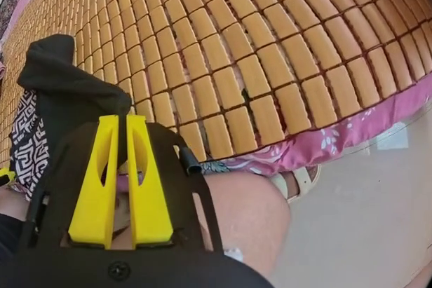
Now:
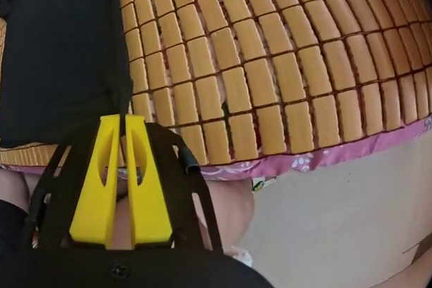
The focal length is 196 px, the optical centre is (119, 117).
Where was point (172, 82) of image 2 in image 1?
[191, 78]
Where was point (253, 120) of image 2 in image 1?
[274, 102]
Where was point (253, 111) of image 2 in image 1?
[272, 93]
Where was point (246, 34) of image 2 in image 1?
[254, 26]
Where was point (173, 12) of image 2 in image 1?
[186, 17]
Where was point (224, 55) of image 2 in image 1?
[237, 47]
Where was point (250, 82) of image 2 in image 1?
[265, 66]
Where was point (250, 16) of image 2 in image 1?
[255, 10]
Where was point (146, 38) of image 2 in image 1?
[162, 42]
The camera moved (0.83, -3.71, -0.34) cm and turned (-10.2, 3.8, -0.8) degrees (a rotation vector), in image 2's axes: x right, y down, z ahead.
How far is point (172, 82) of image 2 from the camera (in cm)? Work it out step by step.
Match in image 1: (191, 78)
Lens distortion: small
Without the rotation = (191, 78) rotated by (10.2, -3.8, 0.8) degrees = (181, 42)
Disparity in y = 42 - 82 = -40 px
Pixels from centre = 42 - 117 = -75 px
Depth = (focal length · move down - pixels from centre · move ahead) / disparity = (196 · (-3.71) - (-75) · (-0.34)) / (-40) = (-727.16 - 25.5) / (-40) = -752.66 / (-40) = 18.8 cm
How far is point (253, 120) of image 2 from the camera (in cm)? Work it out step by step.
Match in image 1: (274, 102)
Lens distortion: too large to triangulate
Depth ≈ 13.8 cm
